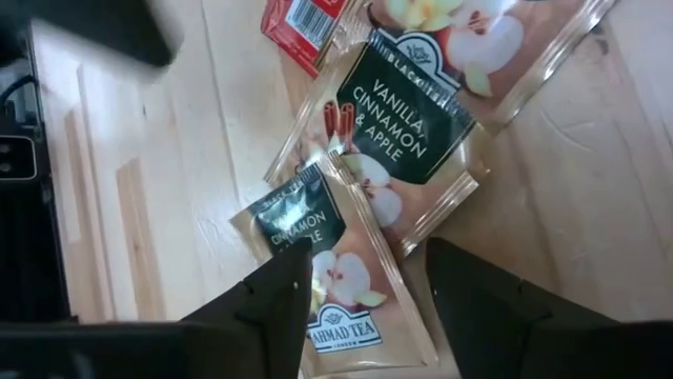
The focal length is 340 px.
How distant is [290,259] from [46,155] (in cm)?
37.3

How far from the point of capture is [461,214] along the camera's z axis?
0.345ft

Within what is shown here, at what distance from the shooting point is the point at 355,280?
0.401ft

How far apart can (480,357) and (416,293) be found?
0.040 m

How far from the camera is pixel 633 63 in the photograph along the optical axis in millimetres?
81

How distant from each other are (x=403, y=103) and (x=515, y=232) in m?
0.050

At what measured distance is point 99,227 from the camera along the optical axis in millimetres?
269

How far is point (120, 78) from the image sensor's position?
23.6 cm

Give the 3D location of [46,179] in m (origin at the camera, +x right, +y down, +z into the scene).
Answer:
(-0.286, -0.012, 0.332)

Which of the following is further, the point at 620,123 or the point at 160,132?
the point at 160,132

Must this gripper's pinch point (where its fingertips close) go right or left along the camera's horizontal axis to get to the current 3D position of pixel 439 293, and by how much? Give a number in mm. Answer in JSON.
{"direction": "right", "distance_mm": 18}

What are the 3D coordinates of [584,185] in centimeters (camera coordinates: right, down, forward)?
(6.4, -0.1, 8.7)

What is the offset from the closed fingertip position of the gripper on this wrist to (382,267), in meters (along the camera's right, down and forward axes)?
(0.005, 0.008, 0.008)

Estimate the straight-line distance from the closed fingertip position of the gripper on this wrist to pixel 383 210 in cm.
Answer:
1.4

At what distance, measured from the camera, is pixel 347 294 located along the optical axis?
0.124m

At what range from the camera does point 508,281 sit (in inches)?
2.90

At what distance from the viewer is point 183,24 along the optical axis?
189 millimetres

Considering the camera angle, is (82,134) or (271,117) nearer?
(271,117)

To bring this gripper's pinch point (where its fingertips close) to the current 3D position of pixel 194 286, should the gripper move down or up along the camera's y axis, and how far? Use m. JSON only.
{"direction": "down", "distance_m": 0.036}

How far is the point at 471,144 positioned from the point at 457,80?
0.020 meters

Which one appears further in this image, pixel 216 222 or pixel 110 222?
pixel 110 222

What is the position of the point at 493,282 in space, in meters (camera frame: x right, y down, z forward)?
(0.034, 0.020, 0.073)

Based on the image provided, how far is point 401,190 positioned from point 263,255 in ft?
0.240

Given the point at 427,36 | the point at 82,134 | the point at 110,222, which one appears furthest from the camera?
the point at 82,134

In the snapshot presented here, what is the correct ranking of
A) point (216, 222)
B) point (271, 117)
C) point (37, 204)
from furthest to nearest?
point (37, 204) > point (216, 222) > point (271, 117)

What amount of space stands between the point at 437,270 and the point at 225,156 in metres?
0.121

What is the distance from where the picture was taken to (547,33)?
0.297 ft
